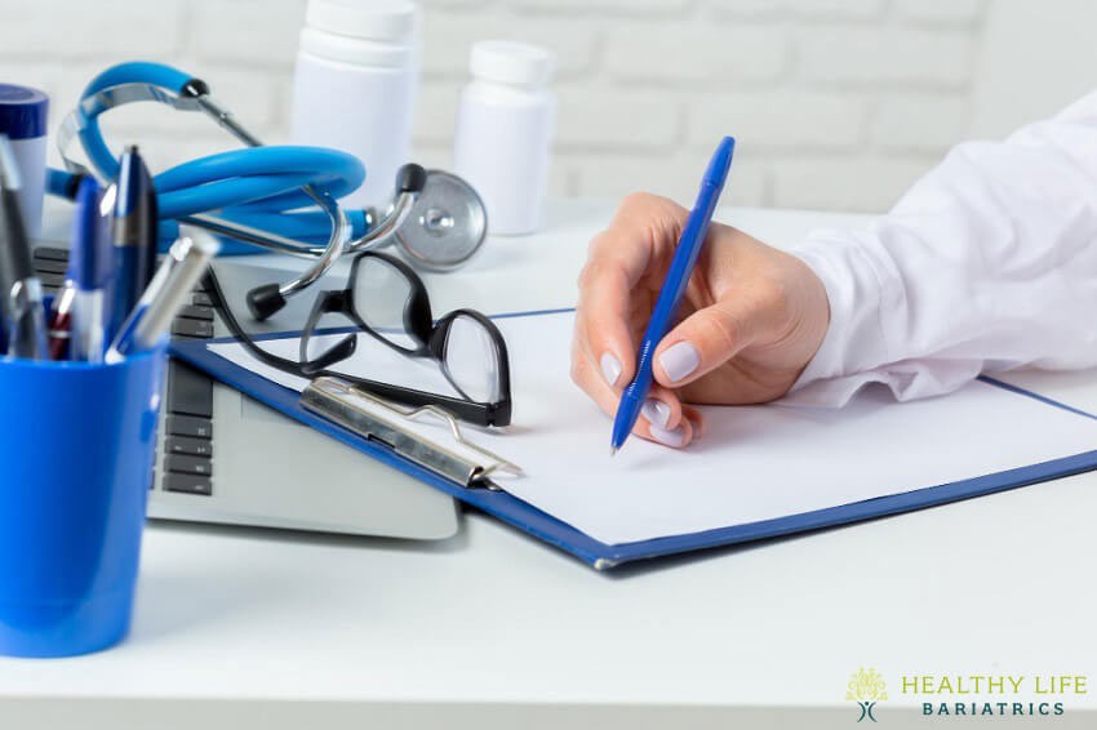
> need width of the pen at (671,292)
about 0.9 cm
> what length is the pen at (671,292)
about 15.2 cm
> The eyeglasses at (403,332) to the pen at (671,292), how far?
about 14.1 cm
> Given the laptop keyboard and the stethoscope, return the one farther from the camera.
the stethoscope
